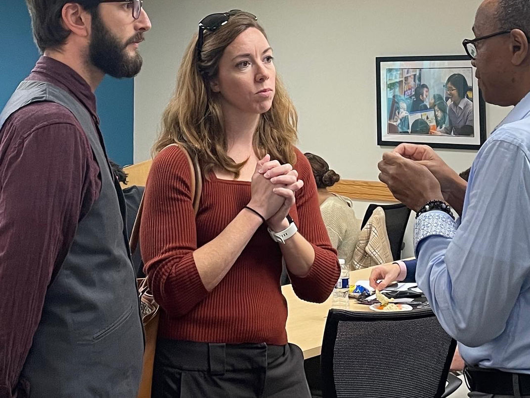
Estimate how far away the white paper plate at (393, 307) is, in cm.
327.0
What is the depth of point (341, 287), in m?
3.305
